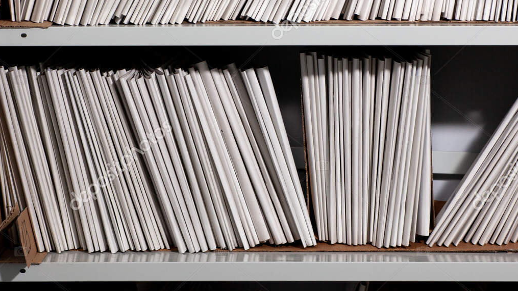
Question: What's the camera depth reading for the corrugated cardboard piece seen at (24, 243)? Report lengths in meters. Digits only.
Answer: 1.35

